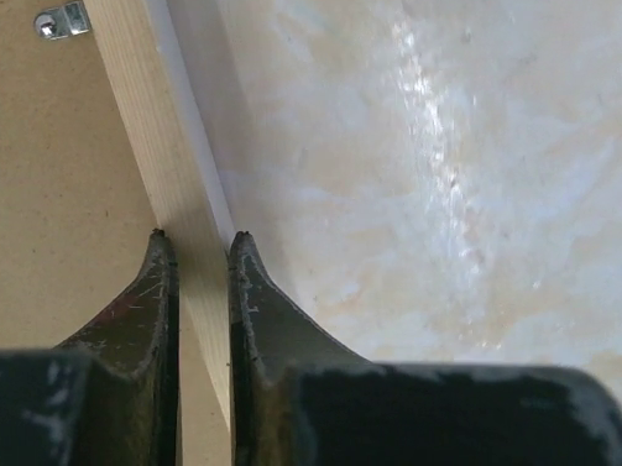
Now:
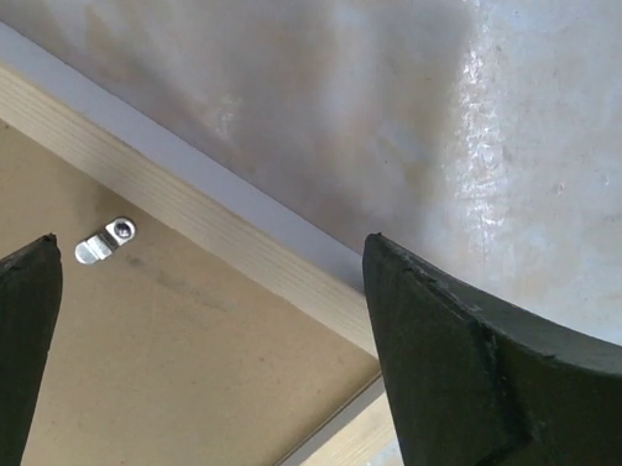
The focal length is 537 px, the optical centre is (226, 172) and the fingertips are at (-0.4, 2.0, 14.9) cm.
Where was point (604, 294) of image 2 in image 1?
[539, 148]
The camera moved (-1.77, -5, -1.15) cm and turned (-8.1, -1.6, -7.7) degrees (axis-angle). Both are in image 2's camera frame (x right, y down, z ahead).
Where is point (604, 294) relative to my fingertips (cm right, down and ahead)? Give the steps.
In image 1: (539, 148)
Lens distortion: small
Without the rotation = (539, 148) rotated by (8.1, 1.6, 7.7) degrees = (569, 115)
Shift in y = 115 - 294 = -179 px
Pixels from centre = 115 - 172 = -57 px
Depth = (focal length · move down - pixels from centre · move ahead) / shift = (537 · (-5) - (-57) · (-1.15)) / (-179) = (-2685 - 65.55) / (-179) = -2750.55 / (-179) = 15.4 cm
Right of the camera ≈ 11.0 cm
Down from the camera ≈ 3.6 cm
Offset = (right, down, depth) - fingertips = (11.0, 3.6, 15.4) - (-0.4, 2.0, 14.9) = (11.4, 1.6, 0.5) cm
Would closing now pinch that exact spot? no
